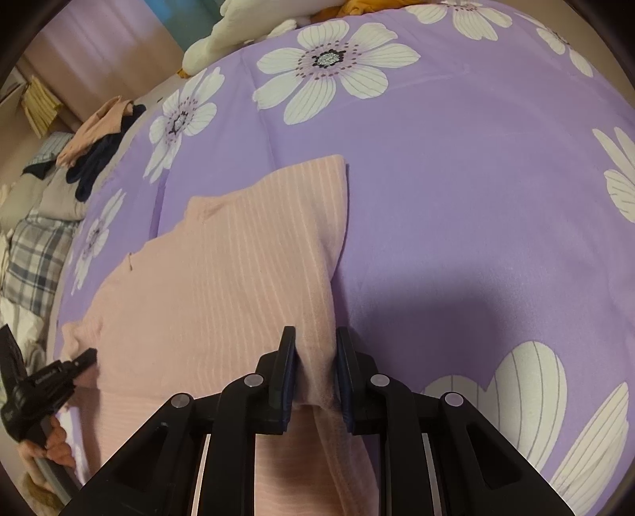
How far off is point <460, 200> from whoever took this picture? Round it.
around 12 centimeters
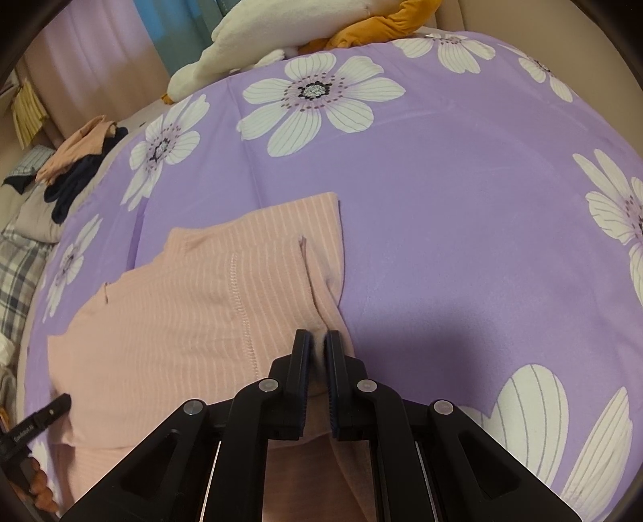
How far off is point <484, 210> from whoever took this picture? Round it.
around 14 centimeters
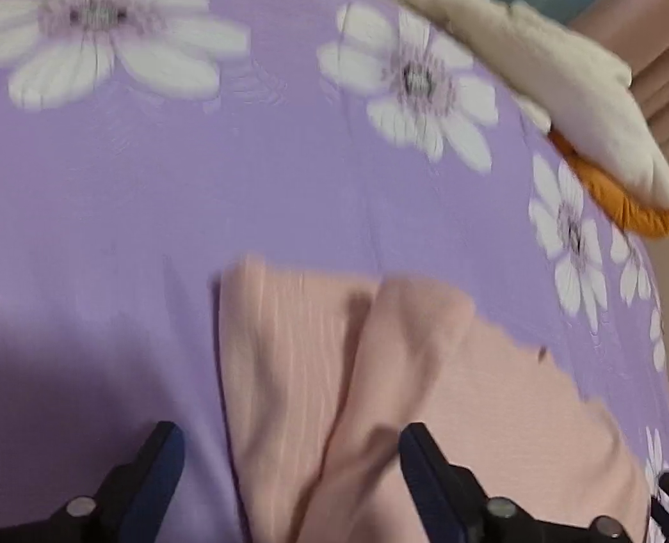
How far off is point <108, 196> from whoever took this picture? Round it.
around 15 centimeters
